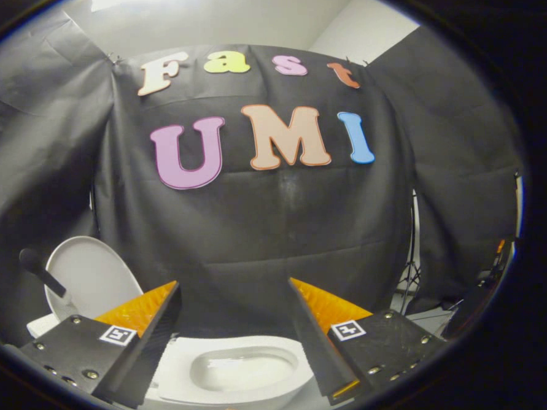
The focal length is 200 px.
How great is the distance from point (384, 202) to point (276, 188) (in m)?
0.538

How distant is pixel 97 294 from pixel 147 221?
439 mm

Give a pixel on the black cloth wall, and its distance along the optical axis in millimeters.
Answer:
(253, 236), 737 millimeters

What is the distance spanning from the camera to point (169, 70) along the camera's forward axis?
0.694m

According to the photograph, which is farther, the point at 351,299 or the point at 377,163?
the point at 377,163

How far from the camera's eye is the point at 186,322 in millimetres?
637

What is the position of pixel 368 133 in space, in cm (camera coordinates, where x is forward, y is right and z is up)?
(90.3, 50.9, 41.4)

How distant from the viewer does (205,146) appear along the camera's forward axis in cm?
72.2

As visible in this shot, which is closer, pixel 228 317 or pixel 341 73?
pixel 228 317

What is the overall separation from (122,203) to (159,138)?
34.9 centimetres

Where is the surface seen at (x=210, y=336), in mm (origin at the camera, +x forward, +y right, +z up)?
(653, -231, -649)

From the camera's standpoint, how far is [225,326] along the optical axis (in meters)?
0.670

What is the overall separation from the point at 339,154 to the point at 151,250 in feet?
2.982

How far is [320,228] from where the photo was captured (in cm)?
79.1

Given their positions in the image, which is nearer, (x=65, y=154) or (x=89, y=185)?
(x=65, y=154)

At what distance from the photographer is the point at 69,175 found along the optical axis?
0.420 metres

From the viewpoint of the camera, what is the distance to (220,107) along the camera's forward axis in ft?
2.421

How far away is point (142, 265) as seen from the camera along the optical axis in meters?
0.632

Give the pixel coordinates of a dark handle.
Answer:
[41, 270]
